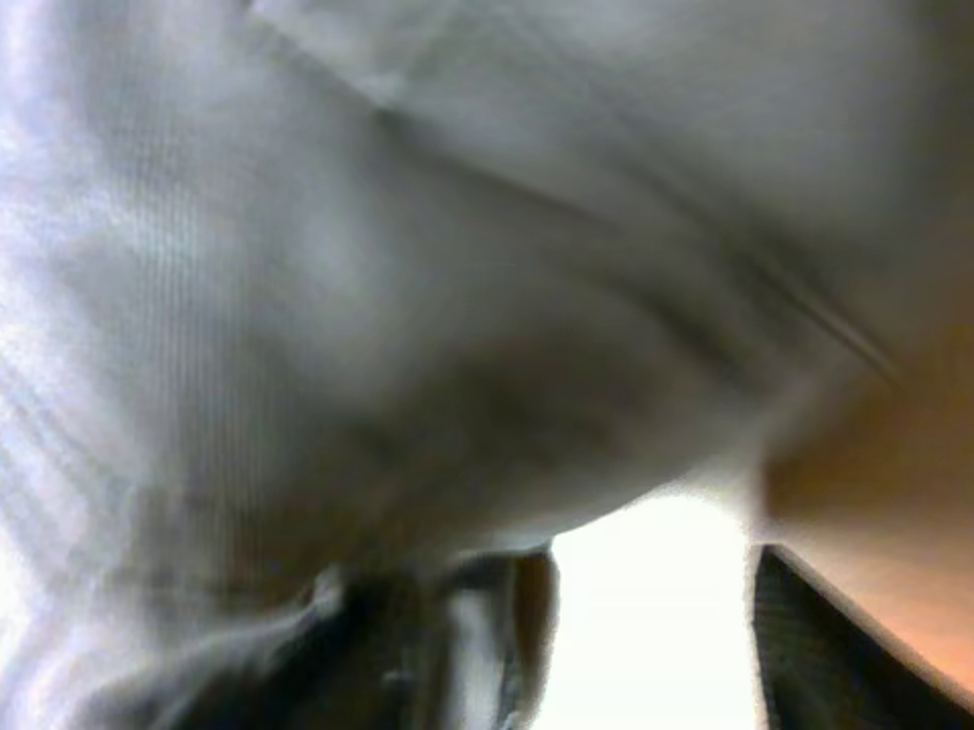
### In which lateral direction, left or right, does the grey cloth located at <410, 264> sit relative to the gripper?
Left!

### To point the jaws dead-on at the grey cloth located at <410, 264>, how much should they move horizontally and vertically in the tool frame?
Move the gripper 1.1 in to the left and 1.6 in up.

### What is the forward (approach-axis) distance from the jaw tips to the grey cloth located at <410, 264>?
Close to 1.4 in.

